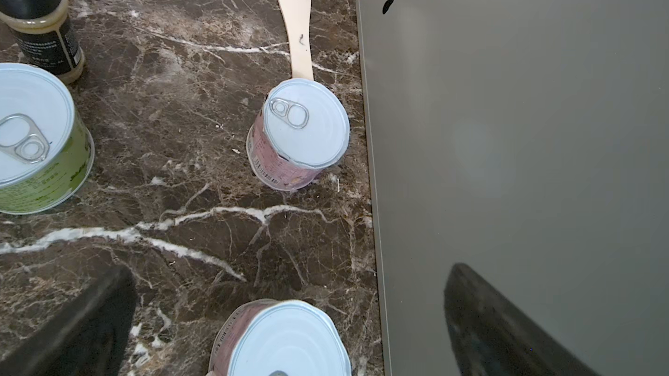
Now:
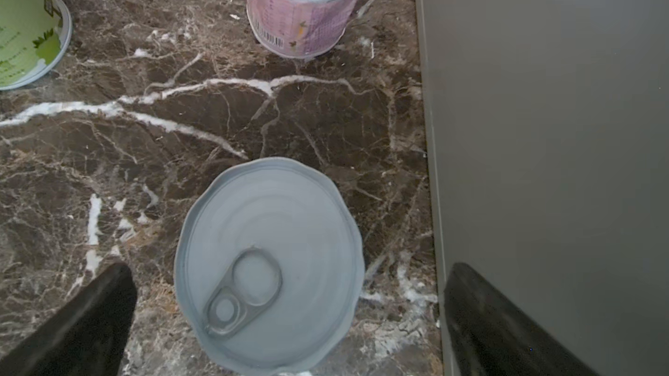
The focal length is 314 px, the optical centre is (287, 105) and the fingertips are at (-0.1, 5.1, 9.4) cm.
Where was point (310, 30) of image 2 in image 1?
[302, 179]
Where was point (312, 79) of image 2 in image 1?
[295, 209]
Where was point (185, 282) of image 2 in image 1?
out of view
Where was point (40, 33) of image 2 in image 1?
[78, 168]
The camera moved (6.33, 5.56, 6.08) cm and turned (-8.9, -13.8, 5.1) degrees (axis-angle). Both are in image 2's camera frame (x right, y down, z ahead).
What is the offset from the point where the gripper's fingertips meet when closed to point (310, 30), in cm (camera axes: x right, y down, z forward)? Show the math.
In image 1: (302, 179)
Lens distortion: small, but non-square pixels can throw off triangulation
Estimated depth ≈ 19.2 cm
Right of the camera ≈ 1.4 cm
Down from the camera ≈ -4.3 cm
Offset = (right, down, depth) − fingertips = (1.4, -4.3, 19.2) − (-0.1, 5.1, 9.4) = (1.5, -9.4, 9.8) cm
Is that point where the fingertips would close? no
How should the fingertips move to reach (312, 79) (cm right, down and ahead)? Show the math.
In image 1: (295, 209)
Lens distortion: small, but non-square pixels can throw off triangulation
Estimated depth ≈ 21.9 cm
Right of the camera = (x − centre x) × depth / focal length = (312 − 287) × 21.9 / 314 = 1.7 cm
Down from the camera = (y − centre y) × depth / focal length = (79 − 105) × 21.9 / 314 = -1.8 cm
Offset = (right, down, depth) − fingertips = (1.7, -1.8, 21.9) − (-0.1, 5.1, 9.4) = (1.8, -6.9, 12.5) cm
Is that point where the fingertips would close? no
